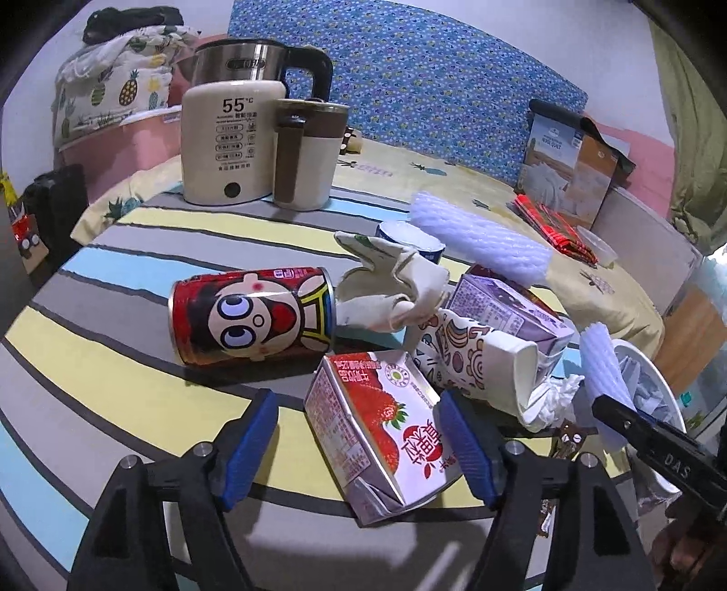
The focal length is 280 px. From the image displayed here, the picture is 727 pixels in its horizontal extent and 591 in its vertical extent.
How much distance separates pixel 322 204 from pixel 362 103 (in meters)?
1.145

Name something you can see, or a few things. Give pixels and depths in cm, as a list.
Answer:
- striped cloth (136,405): 11.4 cm
- can (252,316): 12.6 cm
- strawberry milk carton (377,430): 10.4 cm
- squashed paper cup (477,364): 11.9 cm
- purple carton (509,312): 13.0 cm

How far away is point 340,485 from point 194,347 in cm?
9.7

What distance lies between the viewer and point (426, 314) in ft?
0.437

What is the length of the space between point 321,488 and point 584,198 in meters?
1.457

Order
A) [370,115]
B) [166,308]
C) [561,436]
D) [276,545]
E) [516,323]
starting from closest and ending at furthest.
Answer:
[276,545], [516,323], [561,436], [166,308], [370,115]

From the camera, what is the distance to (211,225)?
25.7cm

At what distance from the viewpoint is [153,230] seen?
0.234 m

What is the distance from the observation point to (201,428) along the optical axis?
0.119 m

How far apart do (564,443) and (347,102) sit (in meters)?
1.458

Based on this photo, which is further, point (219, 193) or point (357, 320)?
point (219, 193)

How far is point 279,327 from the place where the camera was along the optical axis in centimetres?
13.2

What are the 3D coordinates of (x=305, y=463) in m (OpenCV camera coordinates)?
(-0.027, 0.070, 0.121)

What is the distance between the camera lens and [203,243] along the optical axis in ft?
0.761

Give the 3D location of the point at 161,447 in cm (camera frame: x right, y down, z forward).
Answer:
(-10.1, 6.5, 10.4)

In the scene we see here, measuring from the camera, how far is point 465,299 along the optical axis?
0.151 metres

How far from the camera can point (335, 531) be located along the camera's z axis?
0.099 meters

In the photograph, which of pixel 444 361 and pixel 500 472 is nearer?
pixel 500 472
